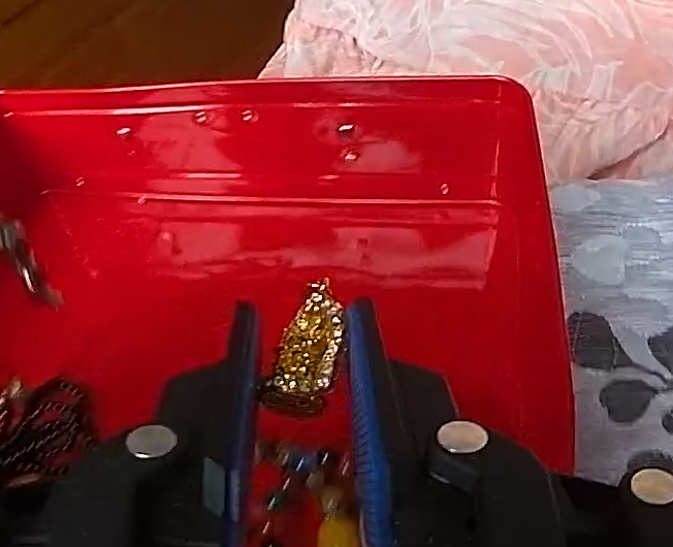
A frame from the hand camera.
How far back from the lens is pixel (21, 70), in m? Roughly 1.356m from the viewpoint.
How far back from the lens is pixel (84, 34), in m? Roughly 1.445m from the viewpoint.
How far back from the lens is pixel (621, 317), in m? Roughly 0.230m from the viewpoint.
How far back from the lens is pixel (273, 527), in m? Roughly 0.191m from the viewpoint.
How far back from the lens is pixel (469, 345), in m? Roughly 0.233m from the viewpoint.
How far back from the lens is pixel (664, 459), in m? Roughly 0.192m from the viewpoint.
